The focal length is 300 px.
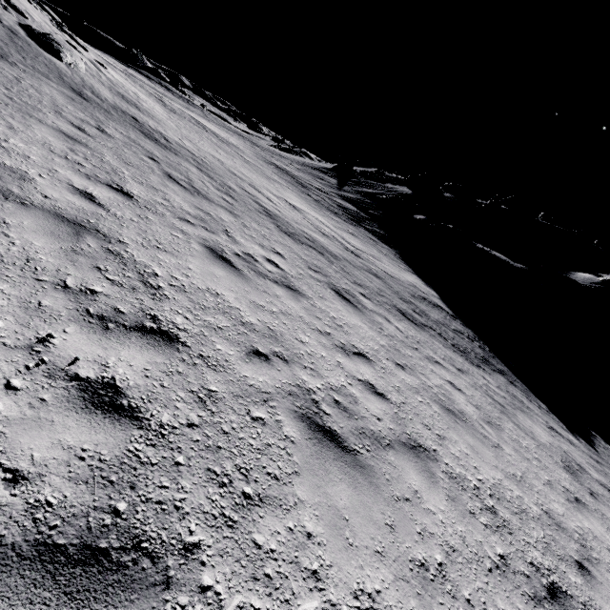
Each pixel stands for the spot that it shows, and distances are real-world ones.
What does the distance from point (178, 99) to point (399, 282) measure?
163ft

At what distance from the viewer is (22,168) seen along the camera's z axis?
4.62m

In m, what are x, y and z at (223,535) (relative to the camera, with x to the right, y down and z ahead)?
(-0.60, 1.68, 2.23)

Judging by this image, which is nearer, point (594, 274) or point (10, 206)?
point (10, 206)

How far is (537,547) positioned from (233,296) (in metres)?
5.92

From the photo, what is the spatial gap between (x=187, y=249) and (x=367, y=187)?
44675mm

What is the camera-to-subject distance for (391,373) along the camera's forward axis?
21.5 ft

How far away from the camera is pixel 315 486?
10.0 feet

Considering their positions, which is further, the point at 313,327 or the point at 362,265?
the point at 362,265

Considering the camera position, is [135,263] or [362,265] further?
[362,265]

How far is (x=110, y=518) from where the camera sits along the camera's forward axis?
1.94 meters

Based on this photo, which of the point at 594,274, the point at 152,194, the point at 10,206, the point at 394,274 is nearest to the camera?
the point at 10,206

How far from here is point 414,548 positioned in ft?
10.3

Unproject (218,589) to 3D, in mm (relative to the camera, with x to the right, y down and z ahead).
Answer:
(-557, 1836, 1969)

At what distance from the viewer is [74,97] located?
964 centimetres

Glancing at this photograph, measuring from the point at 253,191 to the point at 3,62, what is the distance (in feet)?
29.6

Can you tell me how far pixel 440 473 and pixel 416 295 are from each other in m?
13.7

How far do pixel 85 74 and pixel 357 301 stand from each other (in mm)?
14340

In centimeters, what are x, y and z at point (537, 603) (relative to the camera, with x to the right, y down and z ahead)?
(267, 344, 351)

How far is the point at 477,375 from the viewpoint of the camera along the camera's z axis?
36.2ft

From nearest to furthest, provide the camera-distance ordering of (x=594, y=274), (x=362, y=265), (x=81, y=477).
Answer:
(x=81, y=477) < (x=362, y=265) < (x=594, y=274)

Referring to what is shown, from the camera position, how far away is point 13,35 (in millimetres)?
9906

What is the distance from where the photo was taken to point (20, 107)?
21.4 ft
